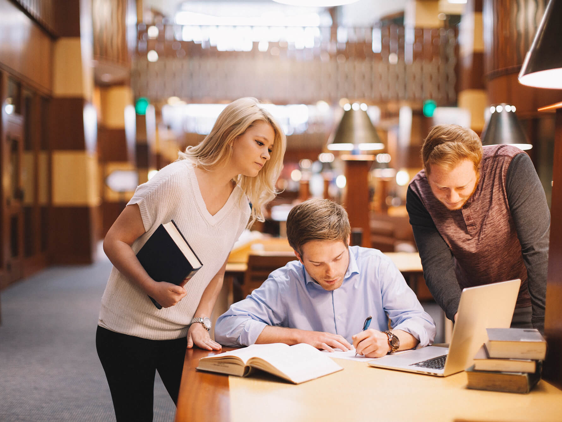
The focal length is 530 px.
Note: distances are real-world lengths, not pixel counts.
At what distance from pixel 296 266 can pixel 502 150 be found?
845 millimetres

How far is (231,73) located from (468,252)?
9.26m

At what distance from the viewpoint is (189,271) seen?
1572mm

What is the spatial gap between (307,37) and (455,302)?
9.61m

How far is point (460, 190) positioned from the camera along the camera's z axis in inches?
69.7

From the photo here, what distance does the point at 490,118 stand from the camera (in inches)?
178

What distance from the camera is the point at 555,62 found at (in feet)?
4.49

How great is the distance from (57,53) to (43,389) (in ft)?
23.4

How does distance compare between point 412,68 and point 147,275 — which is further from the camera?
point 412,68

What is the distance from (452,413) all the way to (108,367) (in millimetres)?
1109

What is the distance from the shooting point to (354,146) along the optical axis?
4.32 meters

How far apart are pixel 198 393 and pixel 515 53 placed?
849 cm

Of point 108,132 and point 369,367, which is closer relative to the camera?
point 369,367

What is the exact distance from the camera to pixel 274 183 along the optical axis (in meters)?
1.94

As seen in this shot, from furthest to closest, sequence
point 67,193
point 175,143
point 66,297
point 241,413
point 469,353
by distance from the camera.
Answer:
point 175,143, point 67,193, point 66,297, point 469,353, point 241,413

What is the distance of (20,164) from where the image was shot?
7.69 metres

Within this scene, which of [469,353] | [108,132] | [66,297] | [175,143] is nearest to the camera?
[469,353]

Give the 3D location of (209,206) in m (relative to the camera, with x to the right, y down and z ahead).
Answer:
(-0.24, -0.01, 1.76)

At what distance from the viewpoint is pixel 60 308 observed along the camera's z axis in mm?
5771

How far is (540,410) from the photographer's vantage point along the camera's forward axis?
1.25 metres

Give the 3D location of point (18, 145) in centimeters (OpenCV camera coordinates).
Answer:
(-380, -95, 765)

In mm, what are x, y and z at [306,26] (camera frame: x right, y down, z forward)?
(521, -3696, 10625)

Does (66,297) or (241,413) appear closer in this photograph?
(241,413)
